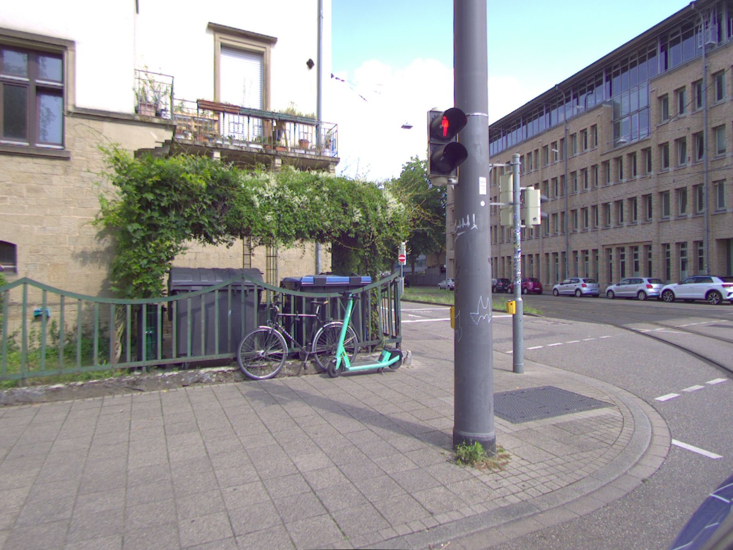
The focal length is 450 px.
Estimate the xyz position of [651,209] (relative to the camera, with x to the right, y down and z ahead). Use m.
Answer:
(20.73, -4.61, 33.44)

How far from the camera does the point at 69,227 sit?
8.54m

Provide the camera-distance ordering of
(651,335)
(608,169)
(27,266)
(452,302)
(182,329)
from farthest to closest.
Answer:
(608,169) → (452,302) → (651,335) → (27,266) → (182,329)

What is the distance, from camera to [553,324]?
14.2 m

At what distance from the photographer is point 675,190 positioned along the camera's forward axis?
31.2 meters

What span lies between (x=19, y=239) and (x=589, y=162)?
4037 cm

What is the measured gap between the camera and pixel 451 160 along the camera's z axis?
3775 millimetres

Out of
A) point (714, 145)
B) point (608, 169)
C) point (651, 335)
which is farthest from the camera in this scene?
point (608, 169)

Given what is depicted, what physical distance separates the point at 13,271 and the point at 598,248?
3956cm

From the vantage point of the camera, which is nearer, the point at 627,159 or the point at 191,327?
the point at 191,327

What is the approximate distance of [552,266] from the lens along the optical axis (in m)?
43.2

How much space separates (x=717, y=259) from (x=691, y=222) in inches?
112

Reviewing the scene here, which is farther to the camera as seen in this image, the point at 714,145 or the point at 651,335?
the point at 714,145

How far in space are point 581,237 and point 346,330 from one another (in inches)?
1510

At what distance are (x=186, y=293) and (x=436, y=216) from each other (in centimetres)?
6285

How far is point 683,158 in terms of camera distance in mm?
31024

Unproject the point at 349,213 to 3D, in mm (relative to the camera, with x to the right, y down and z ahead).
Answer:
(-273, -953, 7300)

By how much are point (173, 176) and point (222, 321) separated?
208 cm

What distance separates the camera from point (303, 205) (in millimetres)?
7079

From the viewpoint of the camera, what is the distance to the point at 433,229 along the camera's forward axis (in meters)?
69.9

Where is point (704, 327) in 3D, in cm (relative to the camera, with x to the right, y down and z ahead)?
(938, 141, 1279)

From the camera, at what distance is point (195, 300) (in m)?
6.16

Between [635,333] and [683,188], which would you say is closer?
[635,333]
